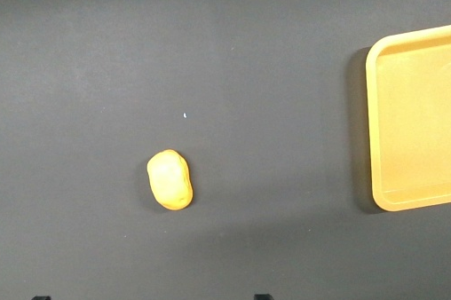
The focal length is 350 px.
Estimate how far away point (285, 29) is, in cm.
51.1
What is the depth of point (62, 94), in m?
0.529
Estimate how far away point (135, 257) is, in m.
0.584
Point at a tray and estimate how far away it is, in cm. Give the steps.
Position in the image: (410, 66)
Opposite edges: (411, 32), (411, 208)
Size in pixels = 208 - 32 = 176 px
True size: about 26.4 cm
Distance from the camera = focal length * true size / size in pixels = 350 * 26.4 / 176 = 52.5 cm
